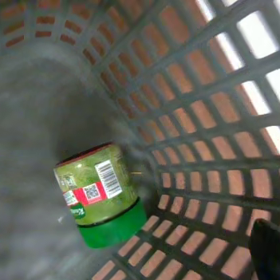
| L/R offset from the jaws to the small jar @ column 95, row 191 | left 23 mm |
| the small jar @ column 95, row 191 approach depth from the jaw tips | 105 mm |
